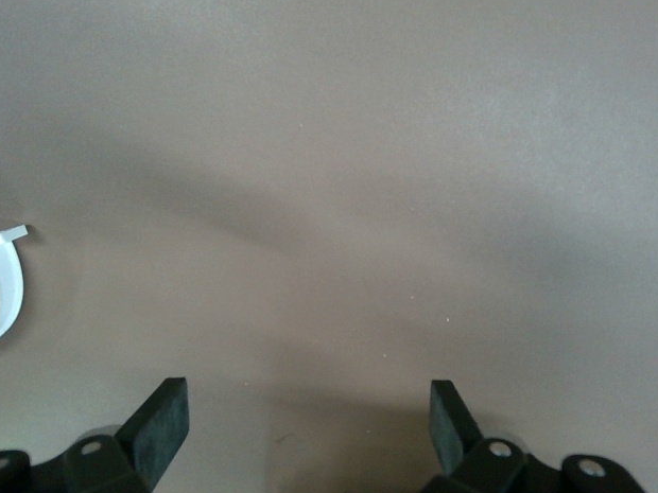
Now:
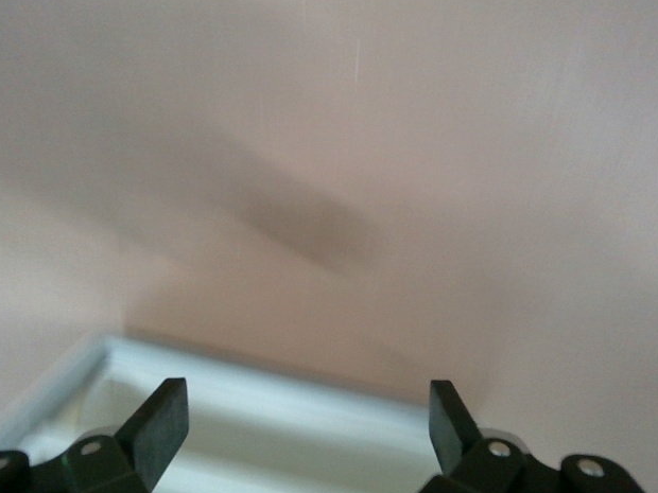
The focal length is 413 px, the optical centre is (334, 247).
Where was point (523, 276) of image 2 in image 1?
[567, 414]
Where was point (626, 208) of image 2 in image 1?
[627, 367]
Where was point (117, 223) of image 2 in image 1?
[278, 423]
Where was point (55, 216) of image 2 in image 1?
[231, 425]
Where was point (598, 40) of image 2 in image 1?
[595, 284]
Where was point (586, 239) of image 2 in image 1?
[605, 387]
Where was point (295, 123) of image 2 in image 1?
[407, 349]
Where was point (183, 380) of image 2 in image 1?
on the gripper
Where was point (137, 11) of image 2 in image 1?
[298, 301]
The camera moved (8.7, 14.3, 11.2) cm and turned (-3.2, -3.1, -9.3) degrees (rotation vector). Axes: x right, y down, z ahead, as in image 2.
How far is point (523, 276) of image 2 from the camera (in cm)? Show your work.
Same point in image 1: (567, 414)
Lens distortion: small
Without the rotation = (567, 414) rotated by (3.2, 3.1, 9.3) degrees = (562, 430)
Disparity in y = 430 - 276 = 154 px
Pixels from centre = 430 - 247 = 183 px
Depth = (focal length × move down - pixels from centre × move ahead) / disparity = (413 × 14.3 - 183 × 11.2) / 154 = (5905.9 - 2049.6) / 154 = 3856.3 / 154 = 25.0 cm
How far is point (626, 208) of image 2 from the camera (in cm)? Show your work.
Same point in image 1: (627, 367)
Lens distortion: small
Without the rotation = (627, 367) rotated by (3.2, 3.1, 9.3) degrees = (634, 395)
Disparity in y = 395 - 208 = 187 px
Pixels from centre = 395 - 247 = 148 px
Depth = (focal length × move down - pixels from centre × move ahead) / disparity = (413 × 14.3 - 148 × 11.2) / 187 = (5905.9 - 1657.6) / 187 = 4248.3 / 187 = 22.7 cm
